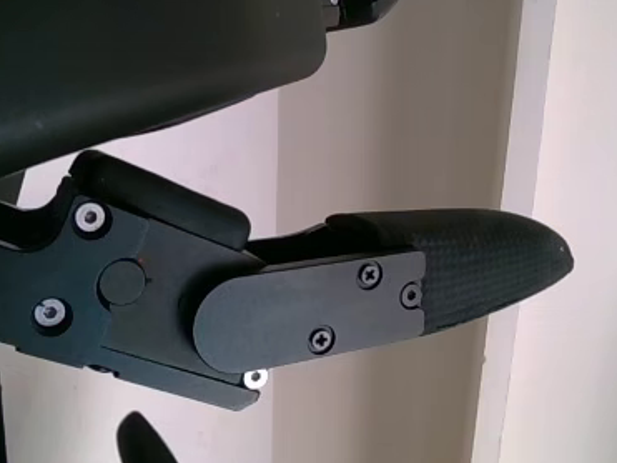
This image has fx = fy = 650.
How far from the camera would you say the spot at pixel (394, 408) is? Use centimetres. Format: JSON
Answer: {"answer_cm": 62.3}
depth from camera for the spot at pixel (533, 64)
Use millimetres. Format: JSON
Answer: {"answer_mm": 490}
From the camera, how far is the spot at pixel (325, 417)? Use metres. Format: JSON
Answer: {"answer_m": 0.629}
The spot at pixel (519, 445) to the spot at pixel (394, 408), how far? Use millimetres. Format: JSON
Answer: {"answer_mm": 138}
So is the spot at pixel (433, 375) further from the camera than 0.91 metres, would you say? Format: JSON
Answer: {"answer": false}
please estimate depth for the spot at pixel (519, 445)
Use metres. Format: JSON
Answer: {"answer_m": 0.658}
